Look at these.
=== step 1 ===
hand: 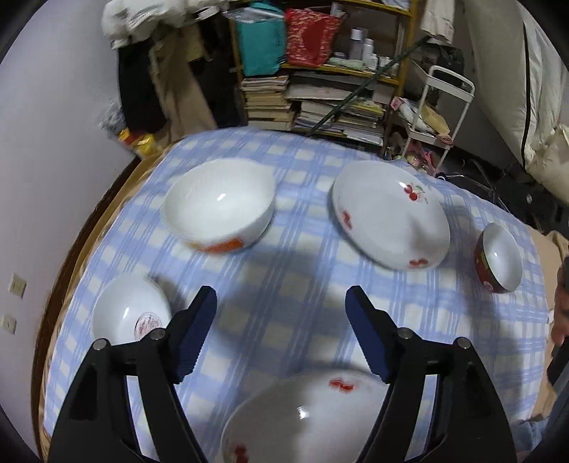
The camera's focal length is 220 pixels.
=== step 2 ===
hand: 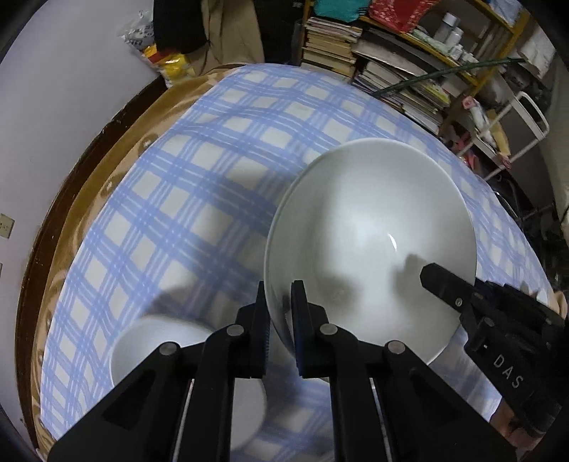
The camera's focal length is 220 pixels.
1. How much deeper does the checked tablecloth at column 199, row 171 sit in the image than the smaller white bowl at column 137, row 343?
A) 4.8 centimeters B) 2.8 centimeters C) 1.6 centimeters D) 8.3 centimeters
D
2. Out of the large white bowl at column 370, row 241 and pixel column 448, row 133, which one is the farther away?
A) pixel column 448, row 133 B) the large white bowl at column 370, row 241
A
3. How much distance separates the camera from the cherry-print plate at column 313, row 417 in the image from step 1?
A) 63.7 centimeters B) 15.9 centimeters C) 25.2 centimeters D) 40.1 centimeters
B
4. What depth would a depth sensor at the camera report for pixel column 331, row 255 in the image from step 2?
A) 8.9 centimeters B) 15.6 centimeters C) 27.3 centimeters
B
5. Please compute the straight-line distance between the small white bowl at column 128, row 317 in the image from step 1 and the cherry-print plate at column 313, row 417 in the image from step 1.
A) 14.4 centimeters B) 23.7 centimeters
B
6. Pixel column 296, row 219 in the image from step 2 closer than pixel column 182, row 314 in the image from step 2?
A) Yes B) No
A
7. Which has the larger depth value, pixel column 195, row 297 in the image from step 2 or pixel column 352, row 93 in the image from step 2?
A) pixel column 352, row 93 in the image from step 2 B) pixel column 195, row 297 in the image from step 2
A
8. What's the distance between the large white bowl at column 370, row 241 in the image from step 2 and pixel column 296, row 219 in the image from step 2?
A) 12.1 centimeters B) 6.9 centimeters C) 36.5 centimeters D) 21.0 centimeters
B
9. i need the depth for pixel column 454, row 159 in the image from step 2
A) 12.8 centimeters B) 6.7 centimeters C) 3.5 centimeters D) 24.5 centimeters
D
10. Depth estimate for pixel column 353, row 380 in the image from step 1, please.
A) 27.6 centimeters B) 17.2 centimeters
B
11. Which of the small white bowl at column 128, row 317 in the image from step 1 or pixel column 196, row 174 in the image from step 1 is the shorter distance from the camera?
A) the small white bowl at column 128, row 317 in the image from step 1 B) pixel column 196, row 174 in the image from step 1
A
